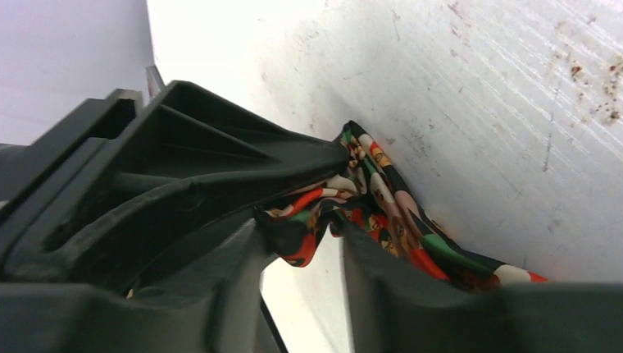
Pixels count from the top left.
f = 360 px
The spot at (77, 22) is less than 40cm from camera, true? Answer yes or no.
No
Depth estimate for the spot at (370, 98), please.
15.2cm or so.
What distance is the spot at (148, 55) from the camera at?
It's roughly 62.8cm from the lens.
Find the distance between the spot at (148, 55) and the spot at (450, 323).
~69.9cm
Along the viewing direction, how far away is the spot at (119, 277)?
Approximately 8.5cm.
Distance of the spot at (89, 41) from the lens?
The camera is 56.3cm from the spot at (89, 41).
